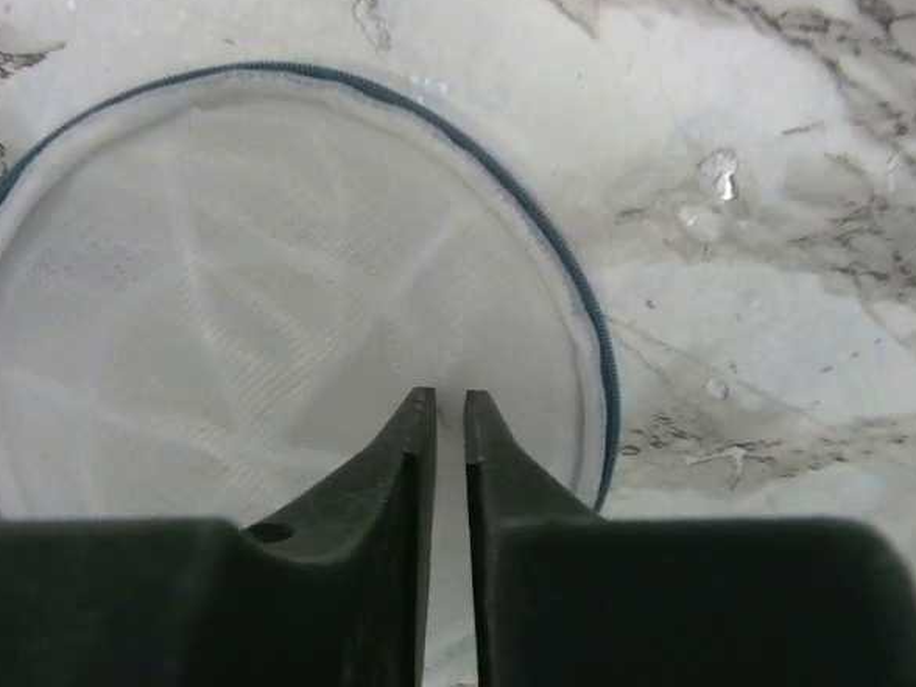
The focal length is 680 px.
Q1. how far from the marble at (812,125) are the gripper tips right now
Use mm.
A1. 103

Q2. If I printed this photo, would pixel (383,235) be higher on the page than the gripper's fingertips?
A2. yes

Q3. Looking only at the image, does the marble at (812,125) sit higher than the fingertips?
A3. yes

